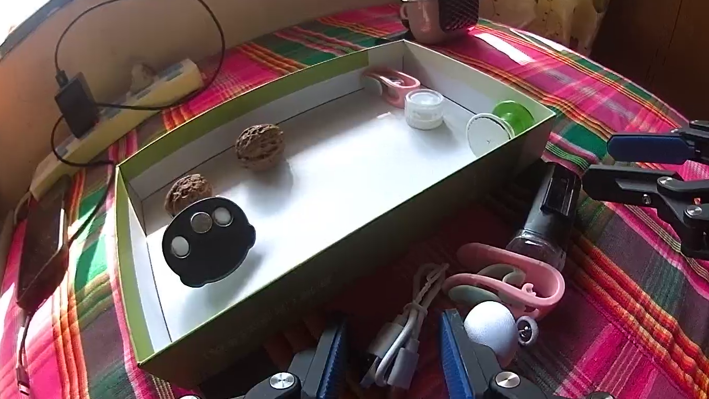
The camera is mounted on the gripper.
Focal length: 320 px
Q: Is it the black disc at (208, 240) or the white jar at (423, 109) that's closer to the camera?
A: The black disc, I think.
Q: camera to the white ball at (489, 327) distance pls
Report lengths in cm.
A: The depth is 10.4 cm.
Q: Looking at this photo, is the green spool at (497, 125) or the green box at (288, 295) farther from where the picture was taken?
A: The green spool is the more distant one.
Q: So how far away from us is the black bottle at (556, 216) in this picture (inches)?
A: The black bottle at (556, 216) sits about 5.3 in away.
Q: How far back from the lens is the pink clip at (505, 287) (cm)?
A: Approximately 11.9 cm.
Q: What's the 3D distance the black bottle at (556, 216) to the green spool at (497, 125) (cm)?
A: Close to 6.1 cm.
